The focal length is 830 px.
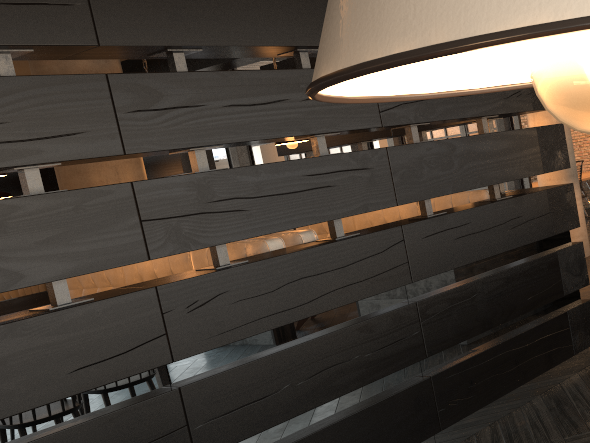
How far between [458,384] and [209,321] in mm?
1412

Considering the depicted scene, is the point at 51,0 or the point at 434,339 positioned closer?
the point at 51,0

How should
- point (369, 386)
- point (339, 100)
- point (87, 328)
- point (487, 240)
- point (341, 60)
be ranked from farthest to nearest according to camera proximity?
1. point (487, 240)
2. point (369, 386)
3. point (87, 328)
4. point (339, 100)
5. point (341, 60)

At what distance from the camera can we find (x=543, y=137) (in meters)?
4.96

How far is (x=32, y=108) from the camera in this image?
329 cm

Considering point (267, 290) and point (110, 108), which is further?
point (267, 290)

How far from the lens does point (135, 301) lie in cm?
343

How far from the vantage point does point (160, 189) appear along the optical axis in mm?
3522

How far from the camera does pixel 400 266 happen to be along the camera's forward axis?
419cm

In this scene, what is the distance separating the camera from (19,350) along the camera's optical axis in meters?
3.21

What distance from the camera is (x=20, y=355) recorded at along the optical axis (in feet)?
10.5

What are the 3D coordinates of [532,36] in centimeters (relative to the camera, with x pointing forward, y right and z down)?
(36, 10, -8)

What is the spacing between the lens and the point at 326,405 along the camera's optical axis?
3941 millimetres

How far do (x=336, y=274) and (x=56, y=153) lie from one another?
3.93 ft

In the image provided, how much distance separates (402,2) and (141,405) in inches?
124

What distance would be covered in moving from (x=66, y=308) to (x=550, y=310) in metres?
2.74

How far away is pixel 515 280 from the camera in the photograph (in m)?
4.70

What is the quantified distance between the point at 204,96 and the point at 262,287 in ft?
2.58

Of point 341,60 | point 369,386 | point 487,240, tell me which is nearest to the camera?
point 341,60

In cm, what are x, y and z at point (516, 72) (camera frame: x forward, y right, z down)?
(68, 17, -12)

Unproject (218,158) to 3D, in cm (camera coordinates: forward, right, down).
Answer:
(1670, -124, -113)

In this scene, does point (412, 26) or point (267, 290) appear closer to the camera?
point (412, 26)

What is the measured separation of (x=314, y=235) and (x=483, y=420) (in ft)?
4.46
